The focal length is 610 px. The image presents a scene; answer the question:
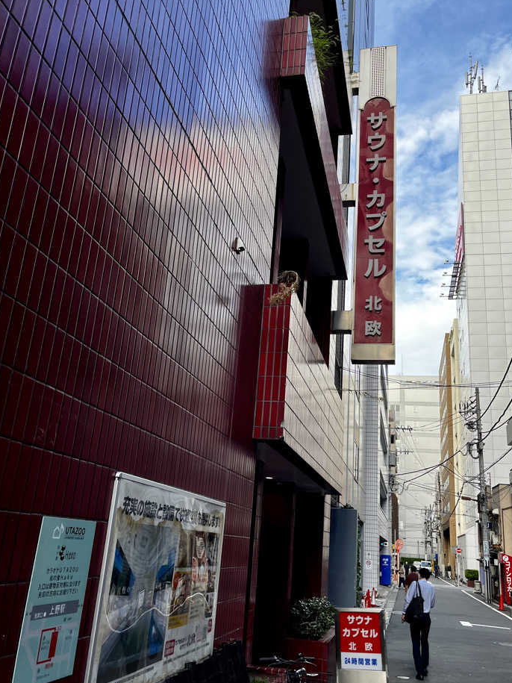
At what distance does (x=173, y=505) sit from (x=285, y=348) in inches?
121

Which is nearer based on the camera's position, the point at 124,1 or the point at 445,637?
the point at 124,1

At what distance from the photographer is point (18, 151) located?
9.58 feet

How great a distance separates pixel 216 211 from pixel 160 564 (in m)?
3.40

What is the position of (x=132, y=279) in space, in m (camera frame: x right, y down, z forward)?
(-0.84, -0.42, 4.14)

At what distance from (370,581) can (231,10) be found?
24404 mm

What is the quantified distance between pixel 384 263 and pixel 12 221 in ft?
36.9

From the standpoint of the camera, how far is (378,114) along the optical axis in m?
14.5

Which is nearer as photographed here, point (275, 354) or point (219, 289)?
point (219, 289)

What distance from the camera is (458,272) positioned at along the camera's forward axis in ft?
250

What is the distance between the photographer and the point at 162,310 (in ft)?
15.5

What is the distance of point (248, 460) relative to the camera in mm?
7468

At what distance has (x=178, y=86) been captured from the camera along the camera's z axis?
4987mm

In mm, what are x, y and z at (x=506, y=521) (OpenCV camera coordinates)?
(18255, 13107, 43968)

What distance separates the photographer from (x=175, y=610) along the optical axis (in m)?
4.84

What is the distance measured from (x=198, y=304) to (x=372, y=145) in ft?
33.3

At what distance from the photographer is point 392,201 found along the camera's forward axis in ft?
45.0

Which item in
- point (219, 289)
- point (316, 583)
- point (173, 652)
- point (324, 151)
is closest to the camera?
point (173, 652)

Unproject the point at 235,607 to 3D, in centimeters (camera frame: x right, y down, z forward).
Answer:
(-23, 298, 685)

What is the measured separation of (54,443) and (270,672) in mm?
5463

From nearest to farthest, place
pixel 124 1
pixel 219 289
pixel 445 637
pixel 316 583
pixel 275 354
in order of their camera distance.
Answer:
pixel 124 1, pixel 219 289, pixel 275 354, pixel 316 583, pixel 445 637

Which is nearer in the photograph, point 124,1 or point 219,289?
point 124,1

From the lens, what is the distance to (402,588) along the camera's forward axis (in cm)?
4364
